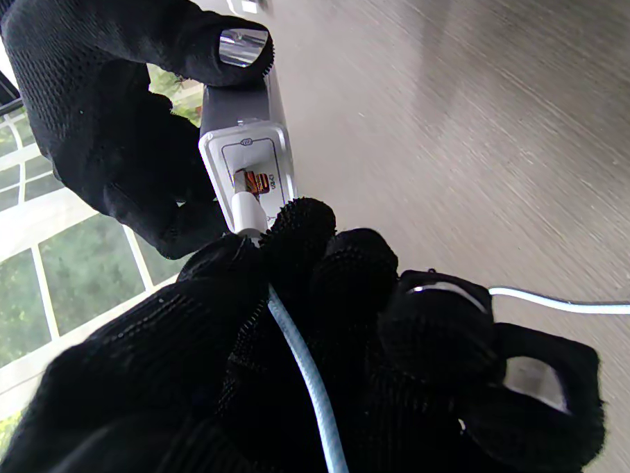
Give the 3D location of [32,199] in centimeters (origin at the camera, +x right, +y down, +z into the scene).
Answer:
(-51.4, -6.7, 66.0)

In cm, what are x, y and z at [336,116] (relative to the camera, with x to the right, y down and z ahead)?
(1.8, -10.6, 34.0)

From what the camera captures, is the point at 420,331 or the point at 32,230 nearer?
the point at 420,331

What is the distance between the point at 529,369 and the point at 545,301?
149 millimetres

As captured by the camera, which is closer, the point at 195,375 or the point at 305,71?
the point at 195,375

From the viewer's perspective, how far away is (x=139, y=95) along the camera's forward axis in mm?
171

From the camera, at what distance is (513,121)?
0.166 m

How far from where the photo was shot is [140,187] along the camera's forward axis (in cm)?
16.2

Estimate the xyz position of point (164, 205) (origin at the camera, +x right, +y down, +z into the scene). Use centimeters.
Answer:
(-6.7, -1.4, 16.4)

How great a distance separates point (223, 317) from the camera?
0.244 ft

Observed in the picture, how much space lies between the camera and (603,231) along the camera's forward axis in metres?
0.149

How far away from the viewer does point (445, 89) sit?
0.196 m

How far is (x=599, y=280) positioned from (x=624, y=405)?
64mm

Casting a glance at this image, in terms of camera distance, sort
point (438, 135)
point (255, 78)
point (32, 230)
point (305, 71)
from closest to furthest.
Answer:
point (255, 78) < point (438, 135) < point (305, 71) < point (32, 230)

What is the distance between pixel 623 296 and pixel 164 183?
19.6 cm

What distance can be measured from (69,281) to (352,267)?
649mm

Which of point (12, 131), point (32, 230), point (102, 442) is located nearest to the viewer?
point (102, 442)

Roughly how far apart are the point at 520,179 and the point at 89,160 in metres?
0.188

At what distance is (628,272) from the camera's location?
0.147 metres

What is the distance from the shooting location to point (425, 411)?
68mm

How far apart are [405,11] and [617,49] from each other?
0.107 metres

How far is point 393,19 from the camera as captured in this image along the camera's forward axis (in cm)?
20.8

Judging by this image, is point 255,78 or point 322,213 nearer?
point 322,213
